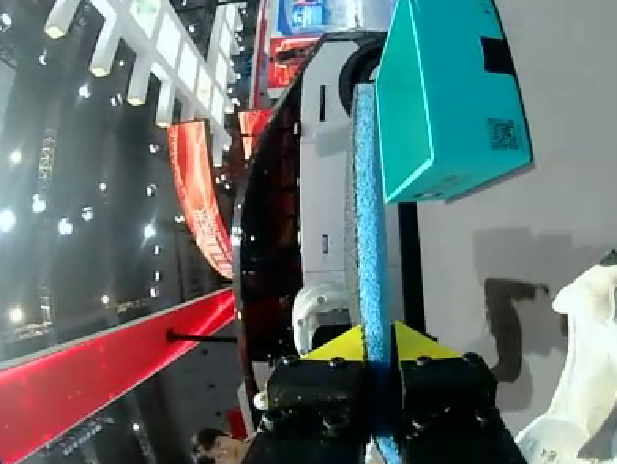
distance from the surface at (158,354) to the surface at (502,385): 6.9 m
camera-to-surface at (115,215) distance: 5.5 m
the surface at (160,368) depth: 6.0 m
the surface at (524,153) observed depth: 0.3 m
the surface at (188,403) distance from lens: 6.3 m
distance from camera to the surface at (158,354): 6.0 m
